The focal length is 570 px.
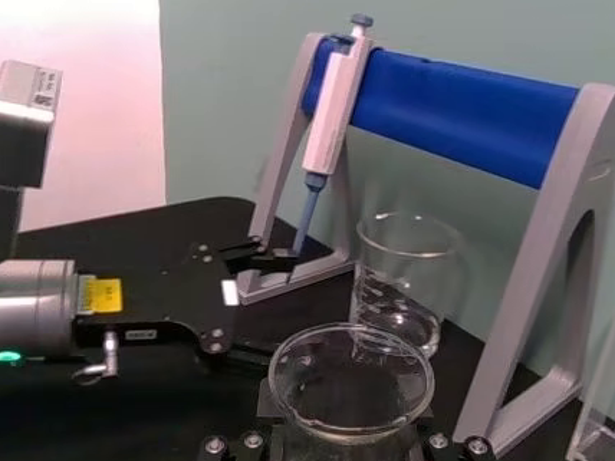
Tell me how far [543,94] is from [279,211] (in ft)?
1.553

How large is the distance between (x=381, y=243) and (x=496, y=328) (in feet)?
0.581

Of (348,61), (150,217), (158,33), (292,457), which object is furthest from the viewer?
(158,33)

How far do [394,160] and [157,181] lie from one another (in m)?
0.623

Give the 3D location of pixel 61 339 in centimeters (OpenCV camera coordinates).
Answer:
(-13.8, 6.1, 31.8)

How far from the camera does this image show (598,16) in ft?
1.350

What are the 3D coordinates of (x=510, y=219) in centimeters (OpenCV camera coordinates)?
(18.5, -1.0, 51.0)

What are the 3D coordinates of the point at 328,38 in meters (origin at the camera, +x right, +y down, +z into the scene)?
(0.019, -0.178, 0.519)

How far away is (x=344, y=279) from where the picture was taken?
2.133ft

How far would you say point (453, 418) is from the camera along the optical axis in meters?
0.460

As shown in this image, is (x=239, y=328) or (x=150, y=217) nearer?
(x=239, y=328)

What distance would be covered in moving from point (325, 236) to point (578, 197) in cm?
40.6

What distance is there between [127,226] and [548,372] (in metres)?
0.515

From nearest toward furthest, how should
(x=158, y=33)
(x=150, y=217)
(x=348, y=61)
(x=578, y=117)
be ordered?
(x=578, y=117) → (x=348, y=61) → (x=150, y=217) → (x=158, y=33)

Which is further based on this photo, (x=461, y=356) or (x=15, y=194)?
(x=461, y=356)

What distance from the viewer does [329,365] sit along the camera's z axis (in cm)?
17.7

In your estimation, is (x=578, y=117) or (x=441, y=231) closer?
(x=578, y=117)

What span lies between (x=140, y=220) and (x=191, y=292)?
416mm

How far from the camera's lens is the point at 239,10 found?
2.565ft

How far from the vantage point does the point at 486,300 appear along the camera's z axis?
0.550 m

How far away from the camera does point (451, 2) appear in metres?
0.509

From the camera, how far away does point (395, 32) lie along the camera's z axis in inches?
22.42

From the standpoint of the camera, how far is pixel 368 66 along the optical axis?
1.565ft
